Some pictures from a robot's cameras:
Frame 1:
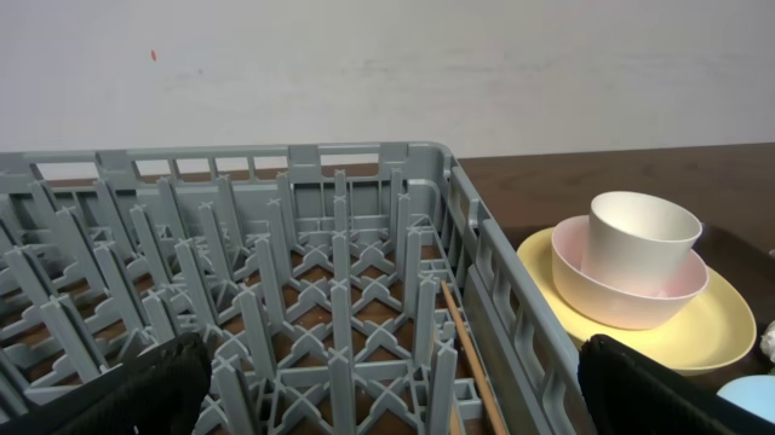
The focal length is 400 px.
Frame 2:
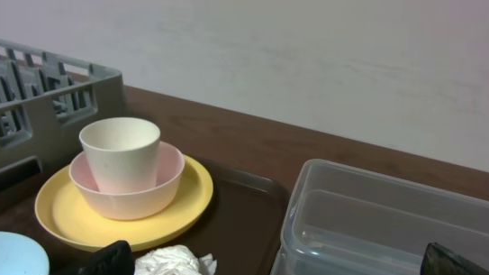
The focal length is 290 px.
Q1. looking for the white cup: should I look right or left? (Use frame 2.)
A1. Left.

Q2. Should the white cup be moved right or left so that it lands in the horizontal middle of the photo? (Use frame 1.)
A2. Left.

